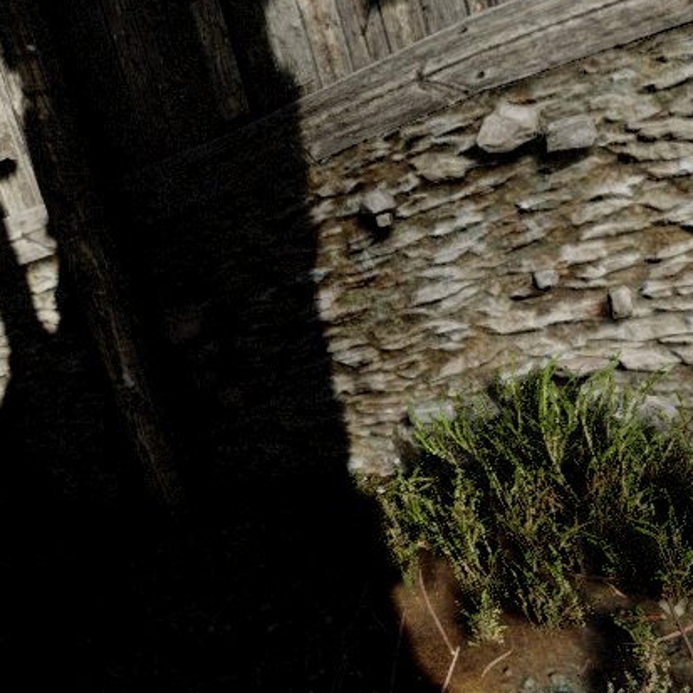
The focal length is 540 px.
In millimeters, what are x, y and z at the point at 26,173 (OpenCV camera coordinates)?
(-2754, -1472, 4501)

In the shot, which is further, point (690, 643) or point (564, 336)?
point (564, 336)

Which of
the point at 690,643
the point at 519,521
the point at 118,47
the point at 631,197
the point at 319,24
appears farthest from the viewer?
the point at 118,47

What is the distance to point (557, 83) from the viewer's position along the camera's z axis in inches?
132

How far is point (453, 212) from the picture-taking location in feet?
12.1

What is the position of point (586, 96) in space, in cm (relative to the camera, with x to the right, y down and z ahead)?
(138, -144, 334)

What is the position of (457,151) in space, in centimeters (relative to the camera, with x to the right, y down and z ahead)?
(69, -123, 359)

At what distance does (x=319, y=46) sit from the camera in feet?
11.9

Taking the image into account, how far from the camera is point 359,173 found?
3764 mm

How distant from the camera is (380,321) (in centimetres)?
398

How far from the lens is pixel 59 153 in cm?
402

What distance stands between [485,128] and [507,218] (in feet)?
1.86

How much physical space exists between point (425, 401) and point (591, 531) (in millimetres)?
1474

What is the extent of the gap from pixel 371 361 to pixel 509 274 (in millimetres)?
1127

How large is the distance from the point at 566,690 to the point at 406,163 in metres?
3.05

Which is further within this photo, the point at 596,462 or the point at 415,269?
the point at 415,269

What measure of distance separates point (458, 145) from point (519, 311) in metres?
1.14

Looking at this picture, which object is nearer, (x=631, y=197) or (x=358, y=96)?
(x=631, y=197)

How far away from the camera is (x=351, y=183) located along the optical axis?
3.79m

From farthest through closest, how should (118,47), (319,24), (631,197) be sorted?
(118,47) > (319,24) > (631,197)

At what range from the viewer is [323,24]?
3601 mm

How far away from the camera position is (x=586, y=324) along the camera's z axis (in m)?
3.59

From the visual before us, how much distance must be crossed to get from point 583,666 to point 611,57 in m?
3.18
